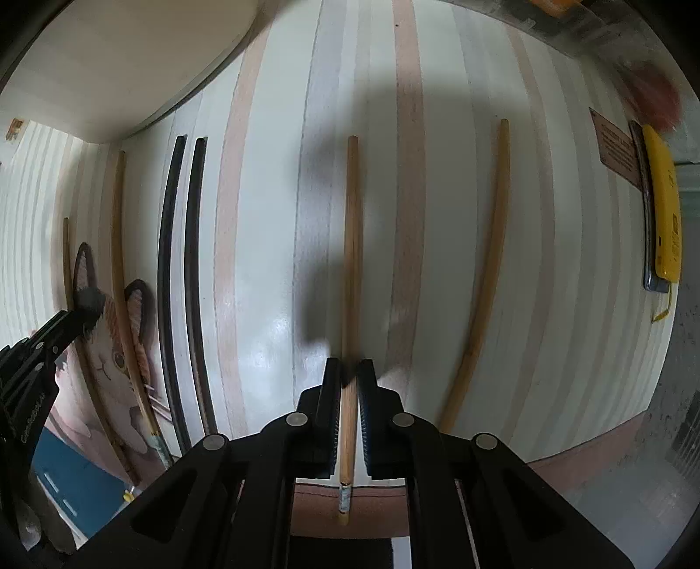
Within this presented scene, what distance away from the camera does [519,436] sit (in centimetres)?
13.4

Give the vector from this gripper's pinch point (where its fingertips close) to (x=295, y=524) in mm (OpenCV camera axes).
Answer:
(-41, 134, 15)

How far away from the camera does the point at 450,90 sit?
96mm

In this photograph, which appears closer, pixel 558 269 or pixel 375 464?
pixel 375 464

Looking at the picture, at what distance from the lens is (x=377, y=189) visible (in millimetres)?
106

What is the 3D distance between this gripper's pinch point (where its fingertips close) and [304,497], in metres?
0.100

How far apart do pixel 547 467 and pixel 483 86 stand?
10.67 inches

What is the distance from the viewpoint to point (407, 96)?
0.097m

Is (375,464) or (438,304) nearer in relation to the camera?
(375,464)

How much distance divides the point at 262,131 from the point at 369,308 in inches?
3.69

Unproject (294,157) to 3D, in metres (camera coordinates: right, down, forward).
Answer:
(-0.024, -0.060, 0.103)

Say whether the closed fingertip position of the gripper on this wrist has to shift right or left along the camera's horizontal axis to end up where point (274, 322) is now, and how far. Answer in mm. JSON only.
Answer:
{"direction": "left", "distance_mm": 35}

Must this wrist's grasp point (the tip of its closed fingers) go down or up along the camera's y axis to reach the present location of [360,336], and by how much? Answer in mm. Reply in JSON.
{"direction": "up", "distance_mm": 19}

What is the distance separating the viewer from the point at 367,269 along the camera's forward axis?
0.367ft

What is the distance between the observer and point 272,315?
11.5 centimetres

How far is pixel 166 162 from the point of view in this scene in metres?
0.100

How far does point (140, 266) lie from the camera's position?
0.109m

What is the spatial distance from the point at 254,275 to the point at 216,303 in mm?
24

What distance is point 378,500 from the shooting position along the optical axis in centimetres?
13.7

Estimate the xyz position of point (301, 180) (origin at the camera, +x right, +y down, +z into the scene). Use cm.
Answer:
(-2.0, -4.9, 10.5)

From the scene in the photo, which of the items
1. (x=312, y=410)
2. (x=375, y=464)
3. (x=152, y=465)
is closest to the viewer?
(x=375, y=464)

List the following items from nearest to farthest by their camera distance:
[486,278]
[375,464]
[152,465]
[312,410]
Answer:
[375,464] < [312,410] < [486,278] < [152,465]

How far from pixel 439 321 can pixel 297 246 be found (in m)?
0.071

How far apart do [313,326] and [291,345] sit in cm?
1.3

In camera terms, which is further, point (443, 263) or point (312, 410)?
point (443, 263)

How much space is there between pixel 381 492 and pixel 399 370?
0.091 m

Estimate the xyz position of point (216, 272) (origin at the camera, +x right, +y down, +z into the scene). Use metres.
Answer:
(-0.060, -0.011, 0.111)
